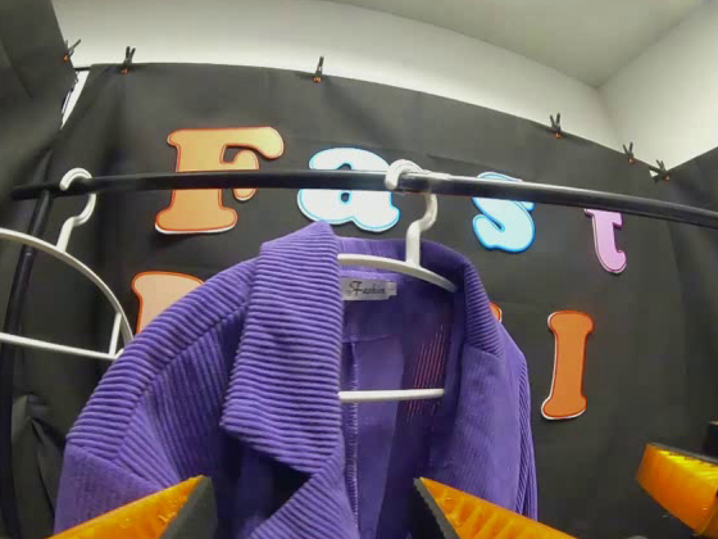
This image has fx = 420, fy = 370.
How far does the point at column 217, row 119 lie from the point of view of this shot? That's 85.9 centimeters.
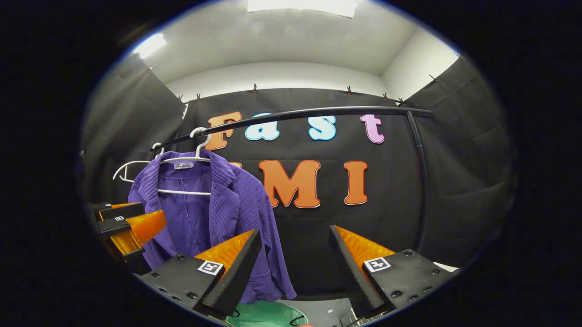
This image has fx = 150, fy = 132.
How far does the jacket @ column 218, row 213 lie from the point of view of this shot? That's 31.0 centimeters.
